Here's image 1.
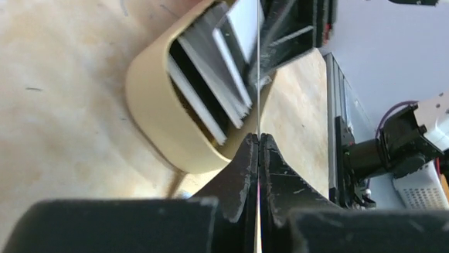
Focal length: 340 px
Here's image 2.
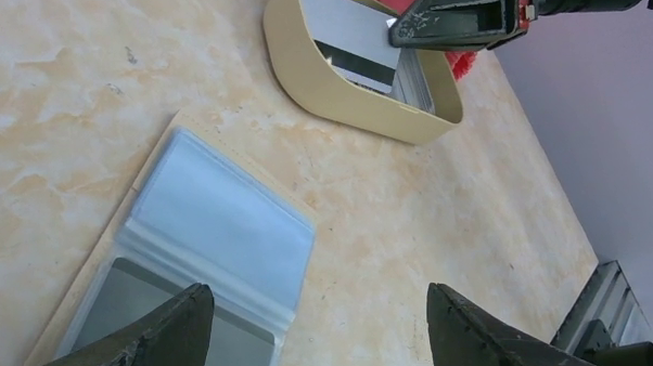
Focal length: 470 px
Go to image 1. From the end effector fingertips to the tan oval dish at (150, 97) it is 0.085 metres.
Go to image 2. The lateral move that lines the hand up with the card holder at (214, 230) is 0.050 metres left.
